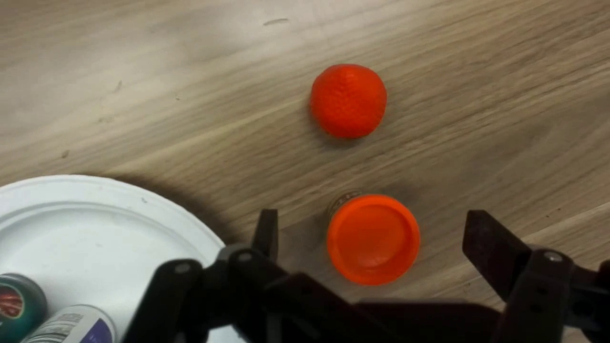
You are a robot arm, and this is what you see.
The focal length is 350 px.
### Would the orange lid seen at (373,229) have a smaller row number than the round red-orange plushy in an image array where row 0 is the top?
no

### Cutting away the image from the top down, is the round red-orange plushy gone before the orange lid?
yes

